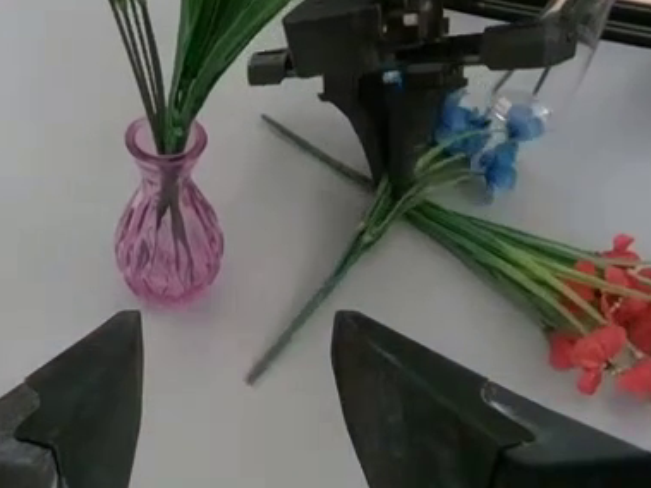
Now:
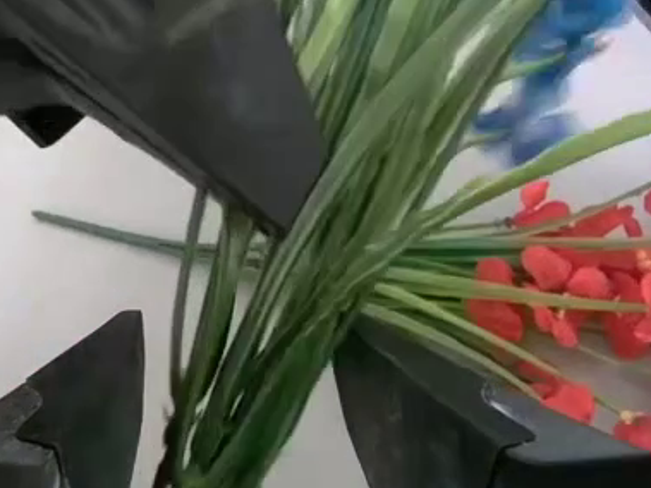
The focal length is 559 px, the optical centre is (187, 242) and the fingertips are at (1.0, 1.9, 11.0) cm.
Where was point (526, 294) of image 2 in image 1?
[600, 283]
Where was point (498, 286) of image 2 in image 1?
[586, 275]
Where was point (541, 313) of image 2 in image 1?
[605, 297]
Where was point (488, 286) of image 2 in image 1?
[580, 274]
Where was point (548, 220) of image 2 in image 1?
[624, 259]
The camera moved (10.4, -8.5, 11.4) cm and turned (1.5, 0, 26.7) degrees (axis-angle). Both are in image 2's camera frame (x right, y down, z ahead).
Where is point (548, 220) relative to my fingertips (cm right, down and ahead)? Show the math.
In image 1: (624, 259)
Lens distortion: small
With the camera's turn undone = (624, 259) rotated by (-1.5, 0, -26.7) degrees = (587, 76)
Parallax in y = 76 - 220 = -144 px
Pixels from centre = 76 - 242 = -166 px
Depth = (focal length * move down - pixels from centre * move ahead) / parallax = (559 * (-8.5) - (-166) * 11.4) / (-144) = (-4751.5 - (-1892.4)) / (-144) = -2859.1 / (-144) = 19.9 cm
Right of the camera = (x - centre x) * depth / focal length = (548 - 187) * 19.9 / 559 = 12.9 cm
Down from the camera = (y - centre y) * depth / focal length = (220 - 242) * 19.9 / 559 = -0.8 cm
From the fingertips = (right, down, depth) - fingertips = (12.9, -0.8, 19.9) - (1.0, 1.9, 11.0) = (11.9, -2.7, 8.9) cm
If I closed now, would that point be between the fingertips? no
